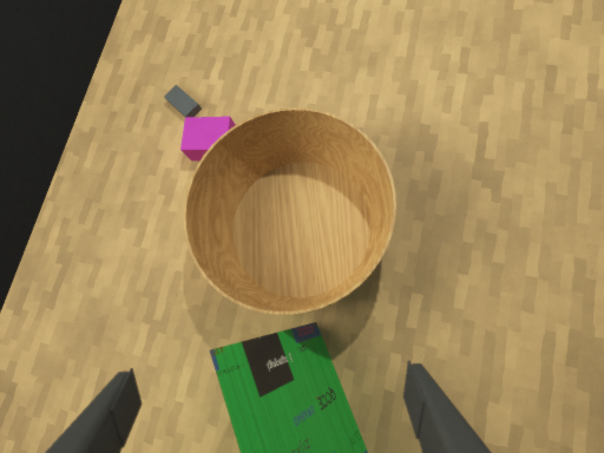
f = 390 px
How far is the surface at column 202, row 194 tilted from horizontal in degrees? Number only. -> 82
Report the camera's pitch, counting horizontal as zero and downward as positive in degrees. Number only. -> 73
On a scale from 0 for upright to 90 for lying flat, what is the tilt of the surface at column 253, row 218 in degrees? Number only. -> 90
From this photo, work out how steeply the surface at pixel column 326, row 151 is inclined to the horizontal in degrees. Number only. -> 72
